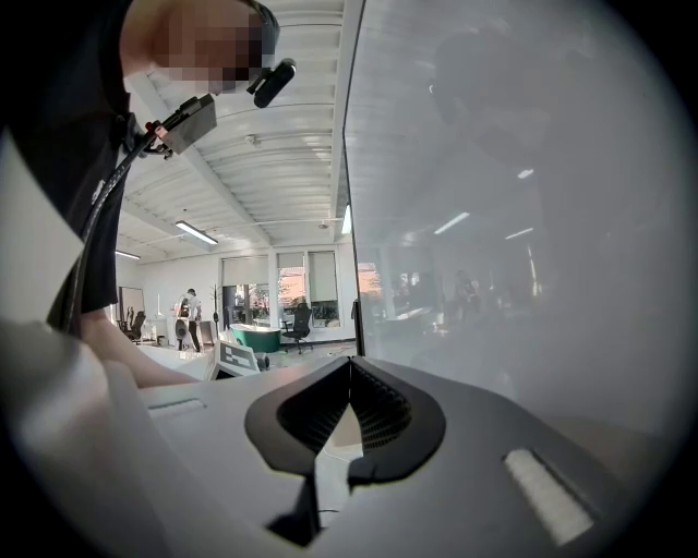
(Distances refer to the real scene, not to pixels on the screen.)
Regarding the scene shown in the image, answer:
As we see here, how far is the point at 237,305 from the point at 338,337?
2.42 metres

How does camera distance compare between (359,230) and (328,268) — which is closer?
(359,230)

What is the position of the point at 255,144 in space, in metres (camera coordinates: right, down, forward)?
(-0.998, -1.369, 1.314)

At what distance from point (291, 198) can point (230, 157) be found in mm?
1085

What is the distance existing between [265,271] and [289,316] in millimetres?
1127

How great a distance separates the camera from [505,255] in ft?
0.25

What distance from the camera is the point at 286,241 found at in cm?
352.9

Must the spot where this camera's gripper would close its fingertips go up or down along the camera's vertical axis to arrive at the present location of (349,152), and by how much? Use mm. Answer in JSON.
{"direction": "up", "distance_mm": 399}

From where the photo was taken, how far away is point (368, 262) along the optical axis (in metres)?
0.33

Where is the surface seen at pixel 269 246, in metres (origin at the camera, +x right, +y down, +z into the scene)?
(-1.809, -0.635, 3.430)

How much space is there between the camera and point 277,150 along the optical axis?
1.47 m

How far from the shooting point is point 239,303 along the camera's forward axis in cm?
325.4

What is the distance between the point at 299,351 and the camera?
3.08 metres

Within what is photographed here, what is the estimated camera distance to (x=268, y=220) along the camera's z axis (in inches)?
113.11

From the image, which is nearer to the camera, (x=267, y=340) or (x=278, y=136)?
(x=278, y=136)

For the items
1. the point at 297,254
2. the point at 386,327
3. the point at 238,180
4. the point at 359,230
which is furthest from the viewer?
the point at 297,254

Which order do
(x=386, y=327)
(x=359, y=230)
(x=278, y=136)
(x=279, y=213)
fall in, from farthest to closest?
(x=279, y=213) → (x=278, y=136) → (x=359, y=230) → (x=386, y=327)

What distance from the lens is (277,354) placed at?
291.2cm

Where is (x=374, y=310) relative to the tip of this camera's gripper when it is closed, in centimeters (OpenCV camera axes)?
(5.1, 1.3, 20.1)

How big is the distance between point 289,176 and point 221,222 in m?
1.73

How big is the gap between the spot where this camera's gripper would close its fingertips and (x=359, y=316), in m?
0.30

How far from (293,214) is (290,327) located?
2.39 metres

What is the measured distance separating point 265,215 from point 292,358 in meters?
2.64

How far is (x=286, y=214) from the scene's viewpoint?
2769 millimetres

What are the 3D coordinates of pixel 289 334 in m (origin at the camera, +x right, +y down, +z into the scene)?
(-1.307, 1.241, 3.267)

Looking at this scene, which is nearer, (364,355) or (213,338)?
(364,355)

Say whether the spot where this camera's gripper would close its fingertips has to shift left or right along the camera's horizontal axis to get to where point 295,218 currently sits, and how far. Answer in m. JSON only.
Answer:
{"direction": "left", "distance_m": 1.063}
